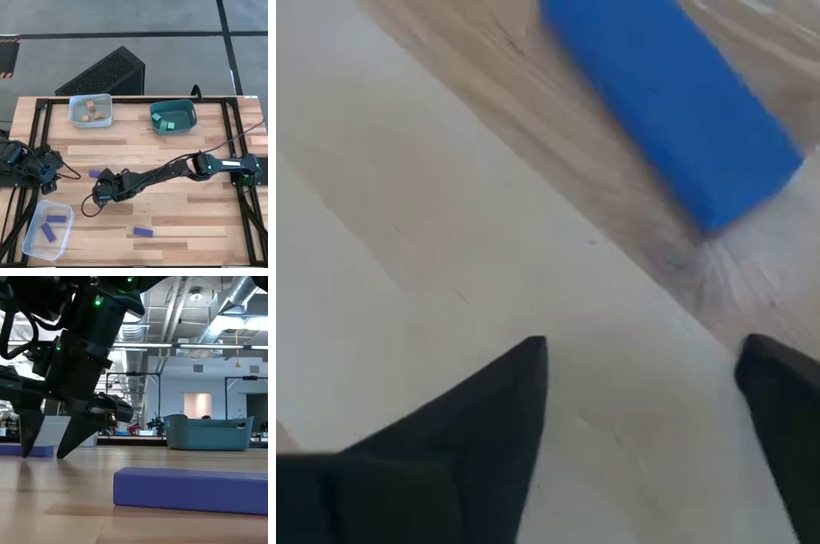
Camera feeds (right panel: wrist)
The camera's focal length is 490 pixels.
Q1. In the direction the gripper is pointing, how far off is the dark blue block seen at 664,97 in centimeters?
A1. 1.1 cm

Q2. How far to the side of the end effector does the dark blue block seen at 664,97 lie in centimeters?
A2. right: 0.2 cm

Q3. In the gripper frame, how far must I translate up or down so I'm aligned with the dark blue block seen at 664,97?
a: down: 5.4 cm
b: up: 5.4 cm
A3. b

